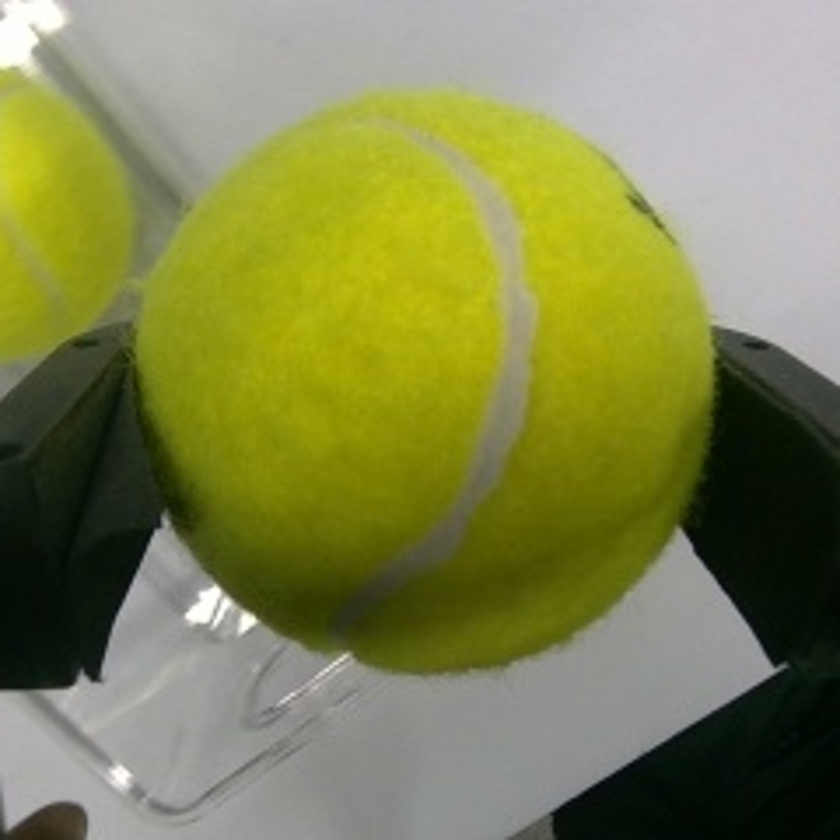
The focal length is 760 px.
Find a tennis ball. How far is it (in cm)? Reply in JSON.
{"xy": [421, 348], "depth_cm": 7.1}
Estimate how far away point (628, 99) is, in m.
0.21
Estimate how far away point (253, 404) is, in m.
0.08
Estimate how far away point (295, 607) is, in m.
0.08
